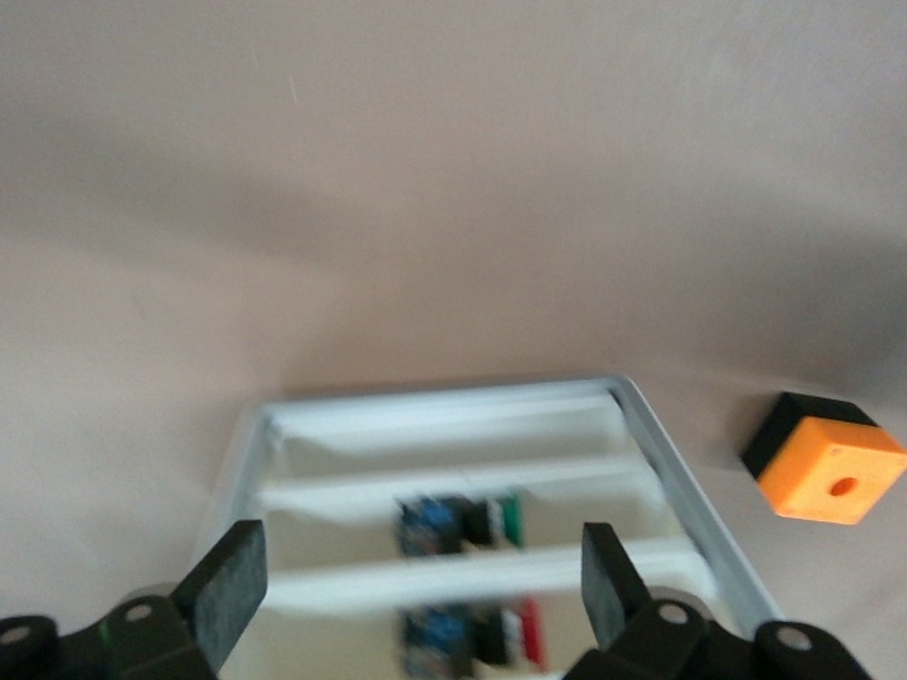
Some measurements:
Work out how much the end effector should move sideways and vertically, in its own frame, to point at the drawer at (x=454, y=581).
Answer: The gripper should go 8 millimeters to the right and 75 millimeters down.
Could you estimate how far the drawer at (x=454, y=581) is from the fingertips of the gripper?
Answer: It measures 143 millimeters.
